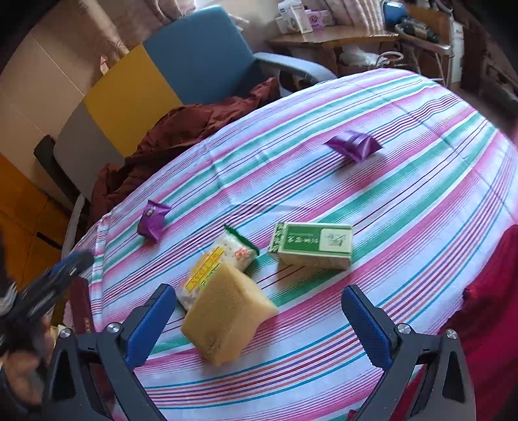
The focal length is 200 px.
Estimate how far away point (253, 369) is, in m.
0.149
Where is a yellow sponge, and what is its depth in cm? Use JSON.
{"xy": [222, 322], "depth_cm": 13.5}
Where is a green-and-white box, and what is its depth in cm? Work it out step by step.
Pixel: (299, 243)
Edge pixels: (309, 265), (311, 222)
Size in the image = √((311 − 309)² + (265 − 222)²) = 43 px
Physical size ≈ 3.8 cm
Distance = focal length × physical size / size in the image = 200 × 3.8 / 43 = 17.7 cm
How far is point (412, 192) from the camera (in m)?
0.169
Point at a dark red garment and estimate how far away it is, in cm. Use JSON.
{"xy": [184, 126], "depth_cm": 42.4}
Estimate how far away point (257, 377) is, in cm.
14.4
